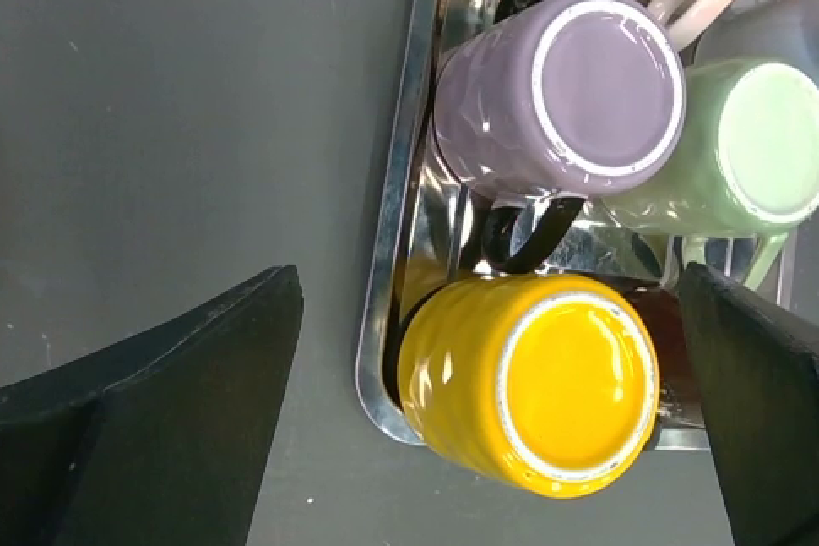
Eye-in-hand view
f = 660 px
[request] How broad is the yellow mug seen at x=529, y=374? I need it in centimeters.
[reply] 7.6
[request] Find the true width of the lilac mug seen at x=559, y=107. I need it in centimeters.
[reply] 7.9
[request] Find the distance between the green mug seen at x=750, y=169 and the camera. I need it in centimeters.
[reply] 28.5
